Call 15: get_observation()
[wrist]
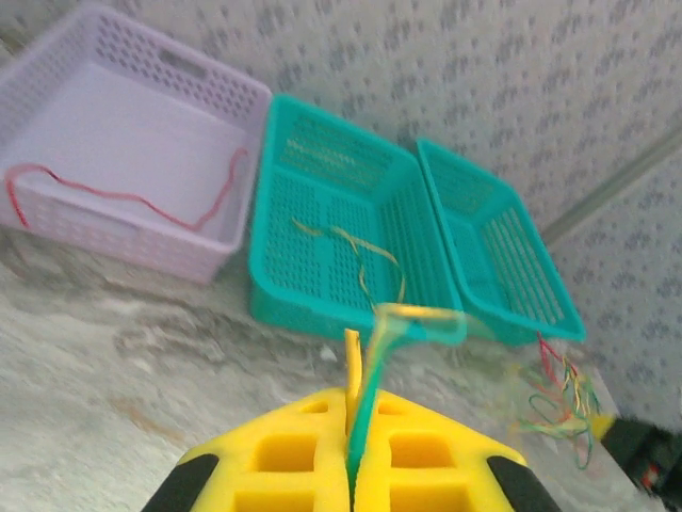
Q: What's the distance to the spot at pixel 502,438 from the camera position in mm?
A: 555 mm
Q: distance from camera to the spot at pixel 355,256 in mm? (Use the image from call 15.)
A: 620 mm
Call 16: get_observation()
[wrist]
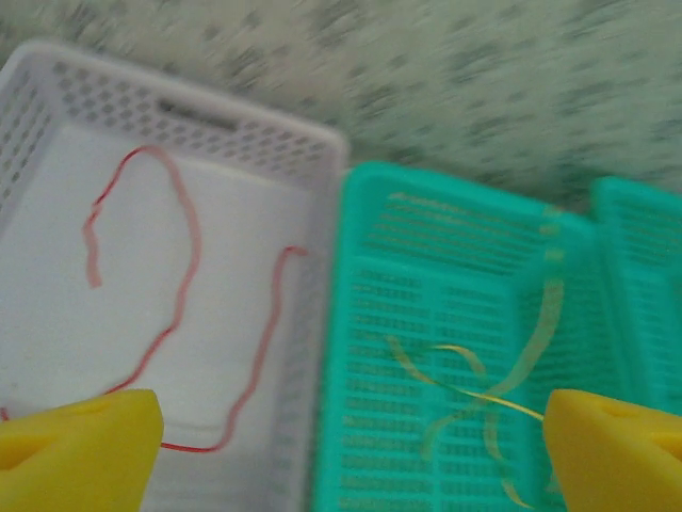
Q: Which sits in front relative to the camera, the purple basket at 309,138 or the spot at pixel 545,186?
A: The purple basket at 309,138
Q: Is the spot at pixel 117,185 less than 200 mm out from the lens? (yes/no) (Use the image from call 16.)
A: No
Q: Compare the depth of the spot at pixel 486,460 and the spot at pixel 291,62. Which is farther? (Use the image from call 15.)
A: The spot at pixel 291,62
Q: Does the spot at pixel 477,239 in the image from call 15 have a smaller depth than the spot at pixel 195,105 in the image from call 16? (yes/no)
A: No
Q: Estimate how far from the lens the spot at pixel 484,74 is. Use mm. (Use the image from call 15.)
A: 685 mm
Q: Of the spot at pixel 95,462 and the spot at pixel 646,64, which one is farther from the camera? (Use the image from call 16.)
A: The spot at pixel 646,64
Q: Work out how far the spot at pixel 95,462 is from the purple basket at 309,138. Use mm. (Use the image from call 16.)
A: 326 mm
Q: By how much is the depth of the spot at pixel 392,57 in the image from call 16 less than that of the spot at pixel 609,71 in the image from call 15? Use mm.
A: 373 mm
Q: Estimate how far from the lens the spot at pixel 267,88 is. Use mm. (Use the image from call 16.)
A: 360 mm
